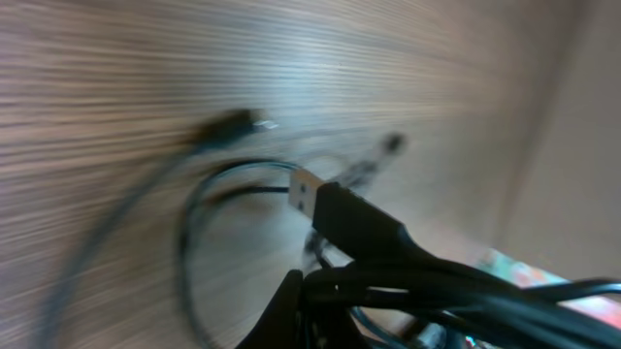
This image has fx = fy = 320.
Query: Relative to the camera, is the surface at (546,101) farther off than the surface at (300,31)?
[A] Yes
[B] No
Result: [A]
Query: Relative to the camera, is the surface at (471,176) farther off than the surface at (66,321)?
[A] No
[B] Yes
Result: [B]
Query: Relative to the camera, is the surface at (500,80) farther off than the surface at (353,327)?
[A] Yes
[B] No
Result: [A]
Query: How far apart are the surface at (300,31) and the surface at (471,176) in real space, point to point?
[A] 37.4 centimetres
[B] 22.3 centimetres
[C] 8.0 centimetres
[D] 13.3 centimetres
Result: [A]
